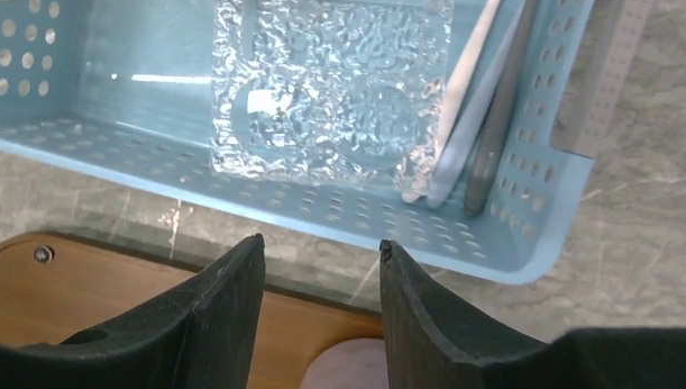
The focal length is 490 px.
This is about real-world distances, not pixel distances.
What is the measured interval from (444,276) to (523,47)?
14.6 cm

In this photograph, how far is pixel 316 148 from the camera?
8.67 inches

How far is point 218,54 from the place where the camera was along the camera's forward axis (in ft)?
0.68

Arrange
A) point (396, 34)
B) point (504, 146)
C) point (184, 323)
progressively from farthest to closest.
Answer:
point (504, 146), point (396, 34), point (184, 323)

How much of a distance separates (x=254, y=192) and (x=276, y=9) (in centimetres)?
8.8

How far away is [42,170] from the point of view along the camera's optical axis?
306 millimetres

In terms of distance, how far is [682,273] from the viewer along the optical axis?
1.024 feet

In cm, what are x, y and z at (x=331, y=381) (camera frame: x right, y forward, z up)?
(-0.6, 24.8, -9.5)

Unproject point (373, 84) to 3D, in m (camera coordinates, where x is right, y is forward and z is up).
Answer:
(0.013, 0.211, 0.047)

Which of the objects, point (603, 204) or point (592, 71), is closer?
point (592, 71)

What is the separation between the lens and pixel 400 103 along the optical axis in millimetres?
213

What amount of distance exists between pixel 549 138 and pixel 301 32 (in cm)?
13.1

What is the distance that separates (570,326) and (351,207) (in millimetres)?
177

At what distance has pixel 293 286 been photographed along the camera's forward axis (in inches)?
12.55

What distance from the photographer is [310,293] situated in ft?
1.05

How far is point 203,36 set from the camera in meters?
0.28

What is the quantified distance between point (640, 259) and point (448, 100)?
162 millimetres

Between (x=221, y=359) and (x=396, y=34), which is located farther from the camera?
(x=396, y=34)

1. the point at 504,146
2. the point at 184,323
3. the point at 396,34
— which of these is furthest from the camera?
the point at 504,146

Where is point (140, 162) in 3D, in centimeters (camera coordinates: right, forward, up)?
(-10.2, 24.3, 1.6)

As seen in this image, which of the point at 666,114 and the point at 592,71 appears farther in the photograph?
the point at 666,114

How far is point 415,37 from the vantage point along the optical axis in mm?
205

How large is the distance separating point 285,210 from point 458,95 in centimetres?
12.5
